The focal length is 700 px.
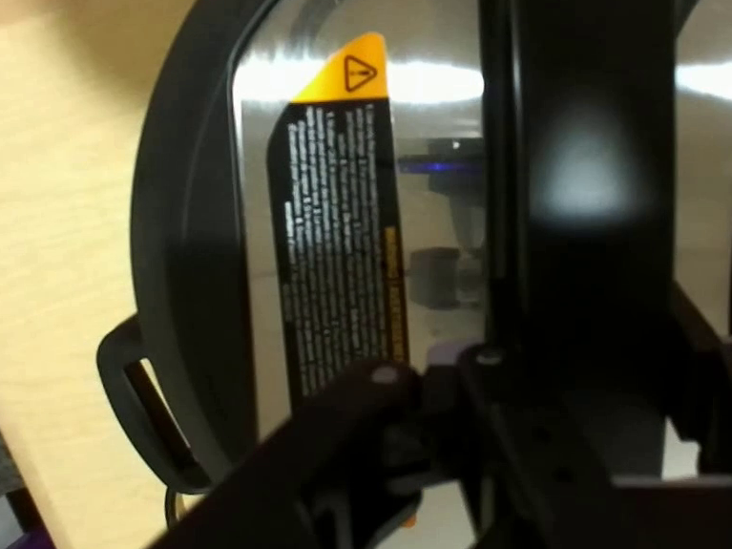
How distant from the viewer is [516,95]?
0.432 feet

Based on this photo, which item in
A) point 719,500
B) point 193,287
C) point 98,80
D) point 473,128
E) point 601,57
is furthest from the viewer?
point 98,80

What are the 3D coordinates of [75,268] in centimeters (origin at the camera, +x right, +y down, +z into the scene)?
(-20.4, -0.4, 53.1)

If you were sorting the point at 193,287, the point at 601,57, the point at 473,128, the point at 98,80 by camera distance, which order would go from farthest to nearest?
the point at 98,80
the point at 193,287
the point at 473,128
the point at 601,57

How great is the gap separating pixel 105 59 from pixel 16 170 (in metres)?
0.103

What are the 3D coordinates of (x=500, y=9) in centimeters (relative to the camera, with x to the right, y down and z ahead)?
(2.6, -5.2, 13.4)

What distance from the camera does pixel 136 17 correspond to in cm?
48.0

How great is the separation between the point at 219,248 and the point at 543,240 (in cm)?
9.4

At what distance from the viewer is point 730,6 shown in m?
0.169

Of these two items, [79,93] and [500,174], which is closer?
[500,174]

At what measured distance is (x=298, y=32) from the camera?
0.179 meters

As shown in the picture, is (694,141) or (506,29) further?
(694,141)

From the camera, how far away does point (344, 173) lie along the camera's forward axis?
181 mm

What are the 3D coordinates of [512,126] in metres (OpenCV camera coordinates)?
(0.029, -0.029, 0.134)

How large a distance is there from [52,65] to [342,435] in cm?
46.7

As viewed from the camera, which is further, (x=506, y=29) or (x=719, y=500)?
(x=506, y=29)

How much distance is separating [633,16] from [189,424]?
0.544ft

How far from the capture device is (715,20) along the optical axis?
0.556 feet

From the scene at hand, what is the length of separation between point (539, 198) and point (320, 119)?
6.9 cm

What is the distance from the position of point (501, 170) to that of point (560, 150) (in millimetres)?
14

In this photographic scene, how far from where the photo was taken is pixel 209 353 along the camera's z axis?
0.669ft

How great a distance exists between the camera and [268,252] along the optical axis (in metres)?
0.191

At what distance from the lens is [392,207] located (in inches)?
7.09
